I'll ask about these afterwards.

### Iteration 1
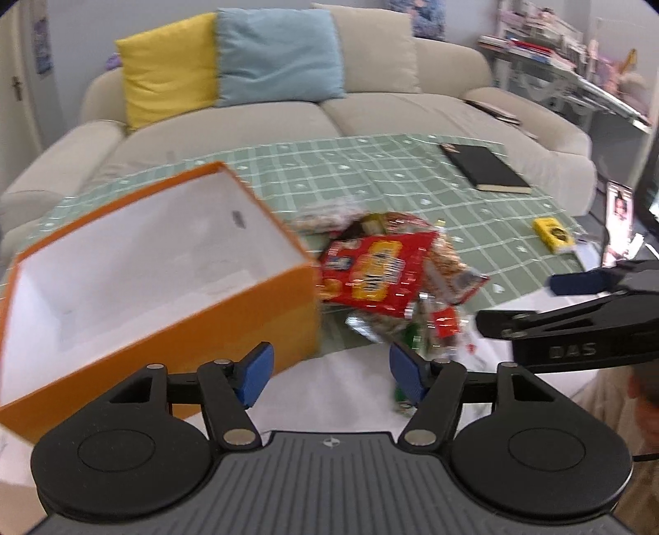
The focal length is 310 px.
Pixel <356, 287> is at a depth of 0.26 meters.
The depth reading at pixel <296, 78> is 0.86 meters.
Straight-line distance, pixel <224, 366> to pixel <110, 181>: 0.73 meters.
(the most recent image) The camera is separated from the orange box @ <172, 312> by 0.31 meters.

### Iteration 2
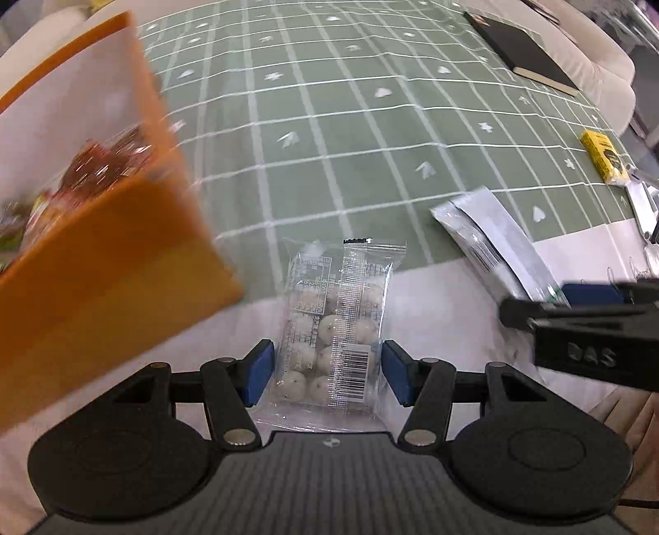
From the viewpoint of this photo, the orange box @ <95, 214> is 0.06 meters away.
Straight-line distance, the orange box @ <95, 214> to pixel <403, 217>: 0.18 meters.
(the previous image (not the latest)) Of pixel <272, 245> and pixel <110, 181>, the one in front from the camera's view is pixel <272, 245>.
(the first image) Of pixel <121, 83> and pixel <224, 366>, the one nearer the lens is pixel <224, 366>.
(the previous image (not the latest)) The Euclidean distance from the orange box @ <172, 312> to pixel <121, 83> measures 1.16 meters.
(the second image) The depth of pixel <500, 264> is 0.18 meters.
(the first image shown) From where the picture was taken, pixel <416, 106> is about 0.86 meters away.
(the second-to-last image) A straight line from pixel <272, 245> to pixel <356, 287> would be 0.08 meters long.
